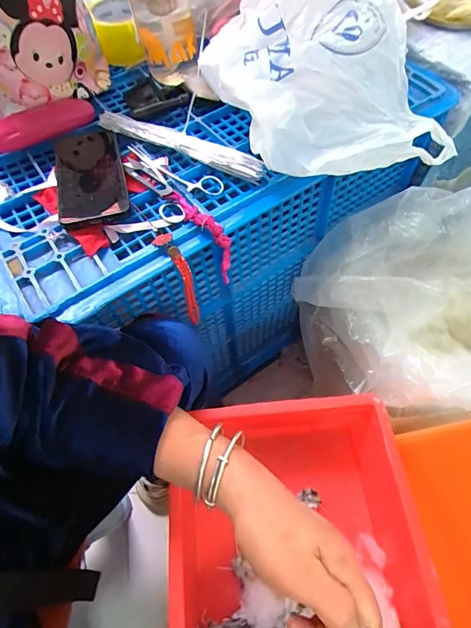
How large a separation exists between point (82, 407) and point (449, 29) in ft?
2.408

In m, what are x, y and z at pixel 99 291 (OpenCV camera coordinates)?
(-0.141, -0.023, 0.395)

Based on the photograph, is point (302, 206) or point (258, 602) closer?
point (258, 602)

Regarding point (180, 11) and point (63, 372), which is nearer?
point (63, 372)

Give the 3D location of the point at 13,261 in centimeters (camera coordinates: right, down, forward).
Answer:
(-24.0, -5.7, 41.1)

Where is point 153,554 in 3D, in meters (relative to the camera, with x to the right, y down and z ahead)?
(-0.158, 0.463, 0.744)

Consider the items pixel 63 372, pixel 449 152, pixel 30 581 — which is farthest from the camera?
pixel 449 152

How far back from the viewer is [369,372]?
1.816 ft

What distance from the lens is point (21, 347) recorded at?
304mm

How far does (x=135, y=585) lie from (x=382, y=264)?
0.718m

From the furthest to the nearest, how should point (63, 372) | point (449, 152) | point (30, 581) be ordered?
point (449, 152) > point (30, 581) > point (63, 372)

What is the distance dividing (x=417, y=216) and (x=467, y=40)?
319 mm

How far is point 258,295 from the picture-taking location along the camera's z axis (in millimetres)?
622

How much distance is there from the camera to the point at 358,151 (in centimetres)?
42.4

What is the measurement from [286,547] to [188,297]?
0.906ft

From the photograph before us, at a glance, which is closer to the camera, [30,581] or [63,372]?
[63,372]

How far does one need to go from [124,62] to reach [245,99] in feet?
1.125

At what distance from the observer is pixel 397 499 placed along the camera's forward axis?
0.414 metres

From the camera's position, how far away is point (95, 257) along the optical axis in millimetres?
408

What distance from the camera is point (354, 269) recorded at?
1.811ft

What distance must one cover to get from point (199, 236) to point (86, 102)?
0.981 ft

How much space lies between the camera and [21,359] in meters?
0.304

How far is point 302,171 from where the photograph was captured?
43.0 cm
